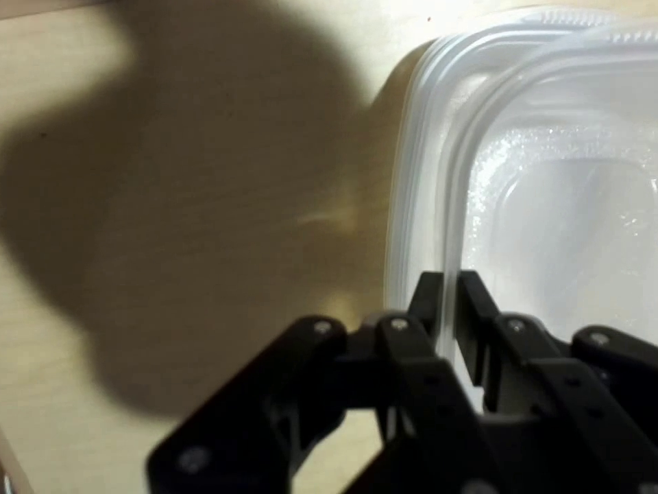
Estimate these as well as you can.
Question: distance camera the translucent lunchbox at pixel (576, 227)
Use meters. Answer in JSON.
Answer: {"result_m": 0.225}

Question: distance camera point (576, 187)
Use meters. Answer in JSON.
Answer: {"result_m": 0.218}

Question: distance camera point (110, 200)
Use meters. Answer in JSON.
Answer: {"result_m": 0.329}

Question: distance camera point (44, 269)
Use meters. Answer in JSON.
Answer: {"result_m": 0.346}

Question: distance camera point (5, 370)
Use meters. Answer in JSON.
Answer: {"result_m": 0.373}

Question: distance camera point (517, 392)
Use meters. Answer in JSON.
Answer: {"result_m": 0.107}

